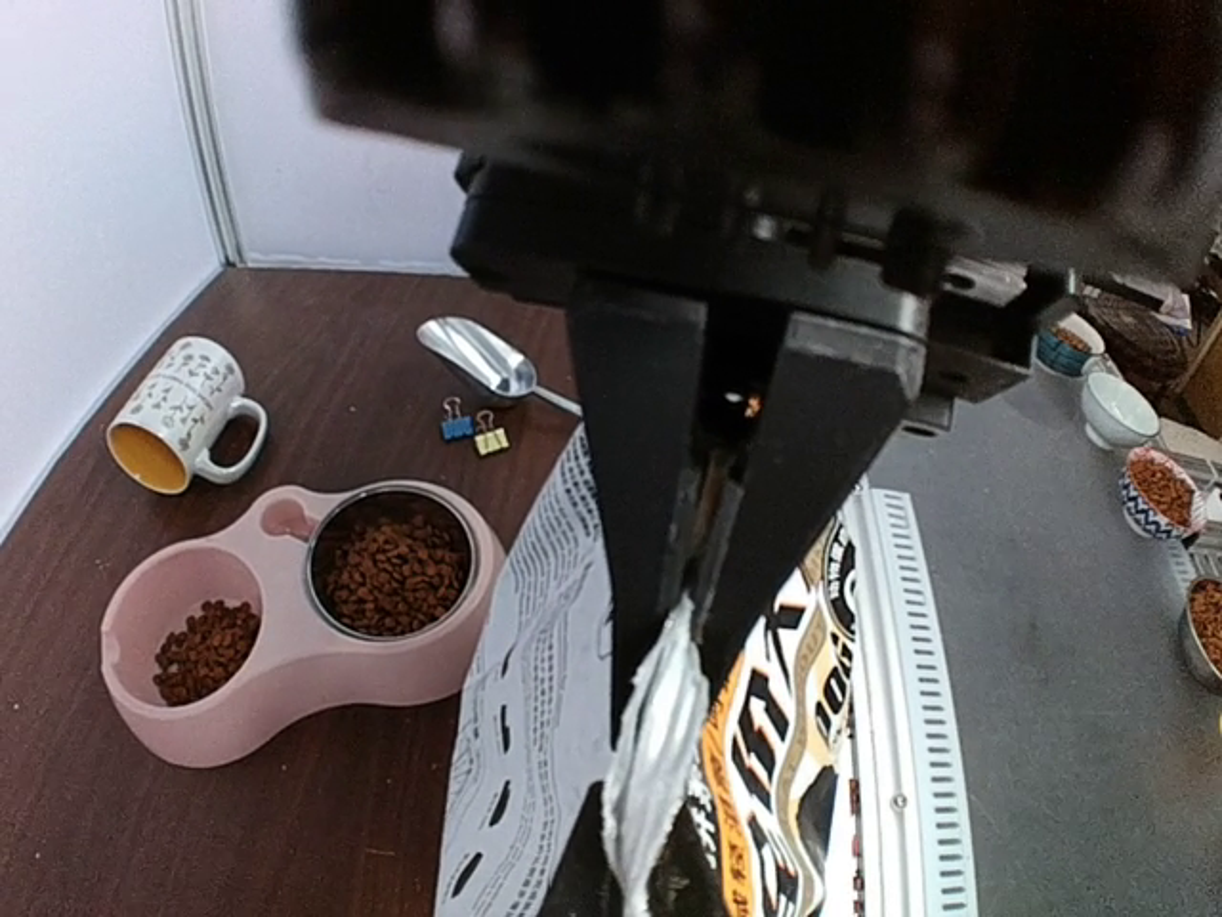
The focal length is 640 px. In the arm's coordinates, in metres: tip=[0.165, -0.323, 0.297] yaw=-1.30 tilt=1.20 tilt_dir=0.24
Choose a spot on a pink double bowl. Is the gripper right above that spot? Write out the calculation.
Pink double bowl: pixel (308, 667)
Where the gripper would land: (635, 812)
Offset right in the image ≈ -0.180 m
Offset up in the image ≈ 0.131 m
Image right, in the arm's axes = (cos(yaw), sin(yaw)) = (cos(-1.30), sin(-1.30)) = (0.267, -0.964)
Image up, in the arm's axes = (-sin(yaw), cos(yaw)) = (0.964, 0.267)
Move = offset right * image right + offset up * image up = -0.180 * (0.267, -0.964) + 0.131 * (0.964, 0.267) = (0.078, 0.208) m
Target = tip + move = (0.165, -0.323) + (0.078, 0.208) = (0.243, -0.115) m
Distance to move = sqrt(0.078^2 + 0.208^2) = 0.222 m
Lined up (within 0.02 m)? 0.222 >= 0.02, so no
